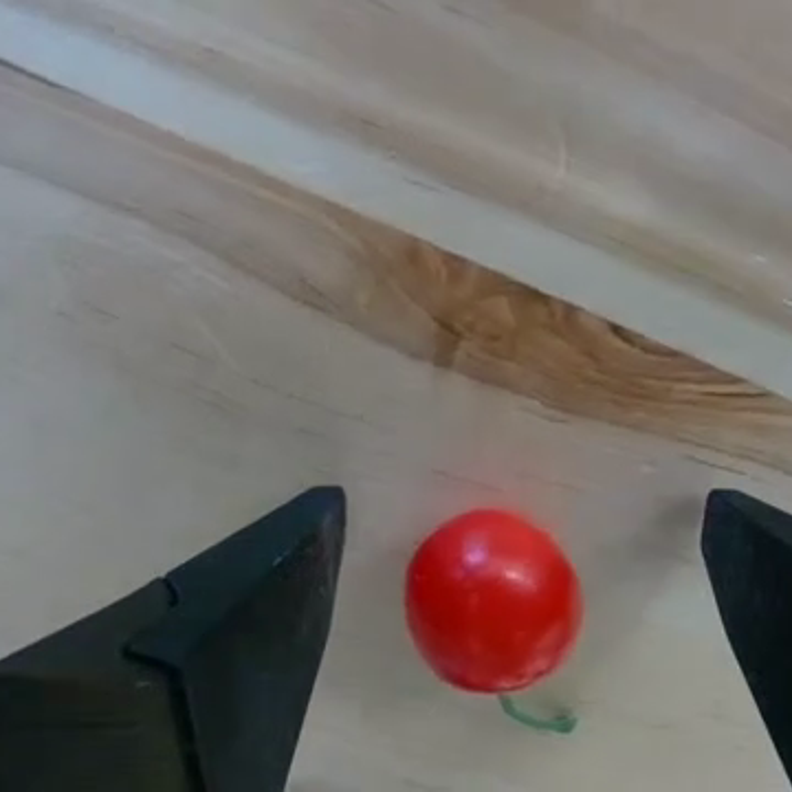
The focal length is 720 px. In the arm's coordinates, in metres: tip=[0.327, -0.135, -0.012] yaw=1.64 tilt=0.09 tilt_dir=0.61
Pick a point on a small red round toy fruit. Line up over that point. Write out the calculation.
Small red round toy fruit: pixel (491, 599)
Going straight down, the gripper lands at: (538, 526)
Gap right in the image ≈ -0.008 m
Gap up in the image ≈ -0.004 m
Image right, in the arm's axes = (cos(yaw), sin(yaw)) = (cos(1.64), sin(1.64)) = (-0.069, 0.998)
Image up, in the arm's axes = (-sin(yaw), cos(yaw)) = (-0.998, -0.069)
Move = gap right * image right + gap up * image up = -0.008 * (-0.069, 0.998) + (-0.004) * (-0.998, -0.069) = (0.005, -0.008) m
New position = tip + move = (0.327, -0.135) + (0.005, -0.008) = (0.332, -0.143) m
Distance to move = sqrt(0.005^2 + (-0.008)^2) = 0.009 m
Lined up already (within 0.02 m)? 0.009 < 0.02, so yes
